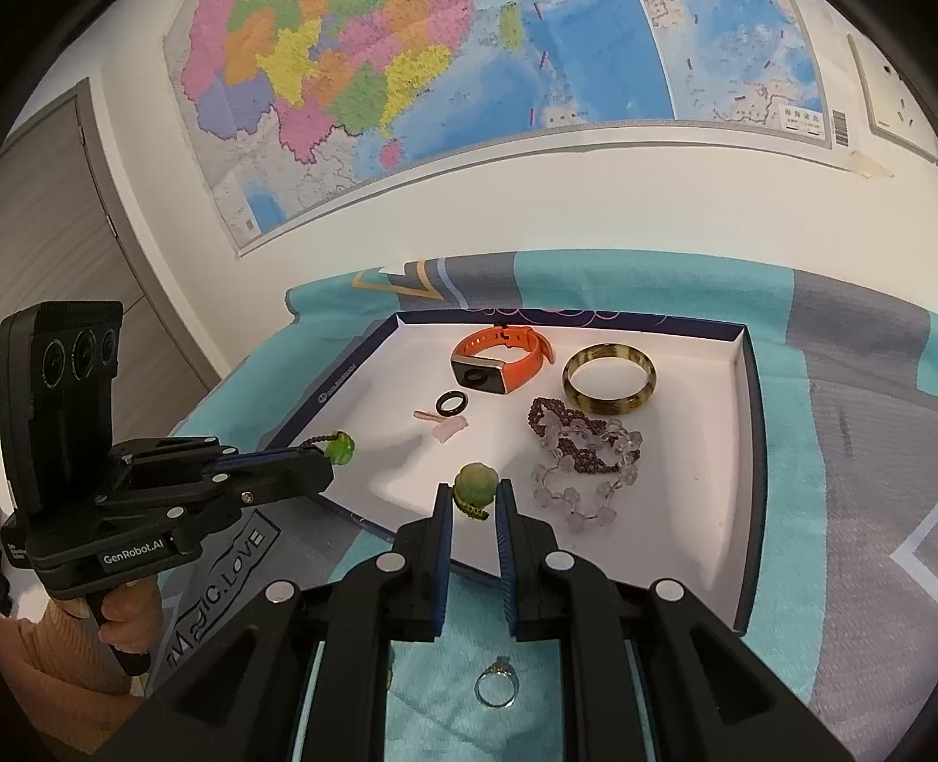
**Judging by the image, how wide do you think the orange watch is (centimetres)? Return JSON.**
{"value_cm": 6.9}

